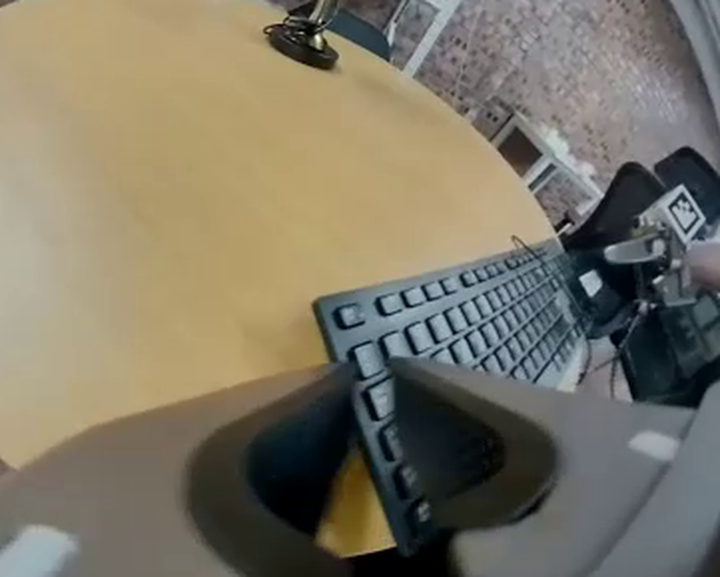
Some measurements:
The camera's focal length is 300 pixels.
[request] I'd like the distance from the camera to the surface at x=505, y=294. No need to be exact.
[reply] About 0.26 m
[request] How far away from the viewer does the surface at x=485, y=320 sit? No need to be exact.
[reply] About 0.22 m
[request] From the camera's viewpoint, is the surface at x=521, y=142 closer in than the surface at x=415, y=442?
[reply] No
[request] Which object, the surface at x=493, y=182 or the surface at x=72, y=70, has more distance to the camera?
[reply] The surface at x=493, y=182
